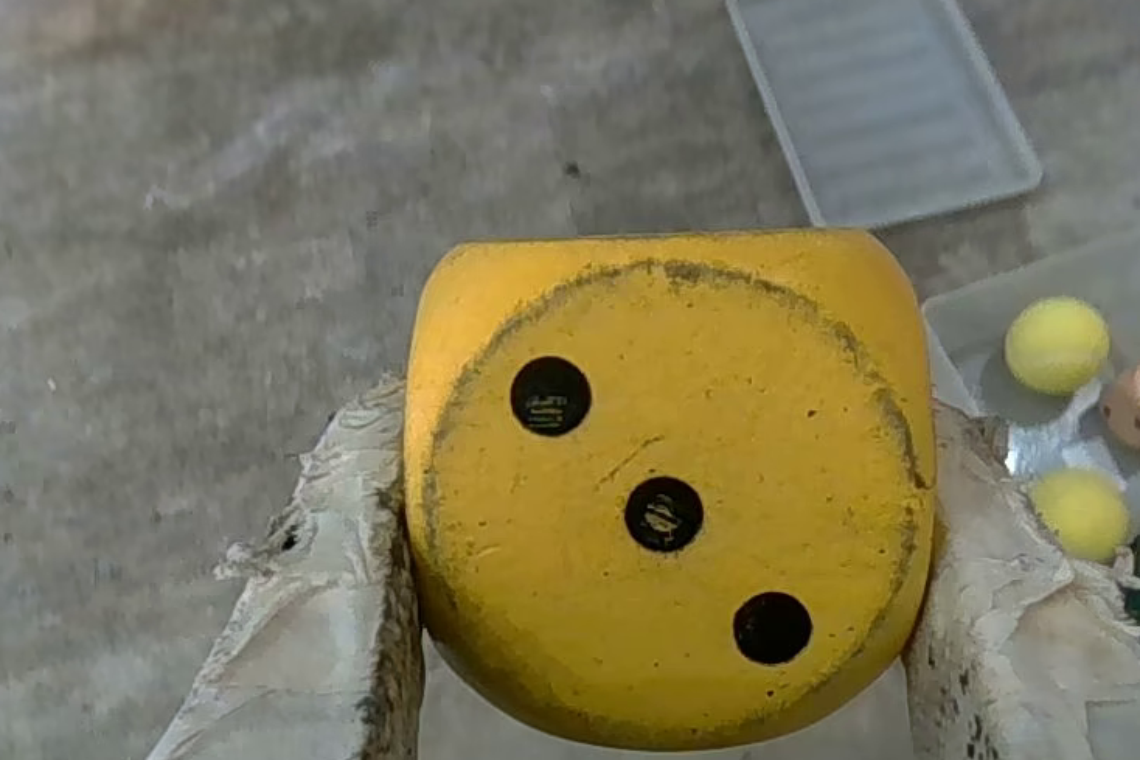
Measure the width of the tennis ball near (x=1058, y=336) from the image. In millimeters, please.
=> approx. 62 mm
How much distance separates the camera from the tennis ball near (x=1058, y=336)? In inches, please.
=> approx. 25.8 in
